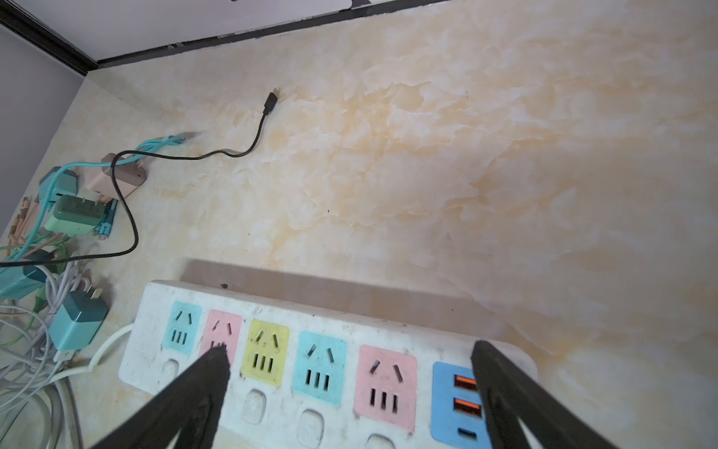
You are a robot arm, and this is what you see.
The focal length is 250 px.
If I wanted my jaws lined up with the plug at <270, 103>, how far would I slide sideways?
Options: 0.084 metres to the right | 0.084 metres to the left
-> 0.084 metres to the left
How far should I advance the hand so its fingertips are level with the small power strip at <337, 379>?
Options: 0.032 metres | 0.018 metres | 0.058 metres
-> 0.032 metres
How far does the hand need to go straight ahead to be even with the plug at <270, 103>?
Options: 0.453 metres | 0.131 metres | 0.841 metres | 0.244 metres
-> 0.244 metres
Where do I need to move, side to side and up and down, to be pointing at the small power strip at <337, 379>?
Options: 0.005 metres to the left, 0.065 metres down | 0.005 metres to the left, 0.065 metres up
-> 0.005 metres to the left, 0.065 metres down
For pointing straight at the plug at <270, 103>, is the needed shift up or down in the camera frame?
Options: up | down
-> up
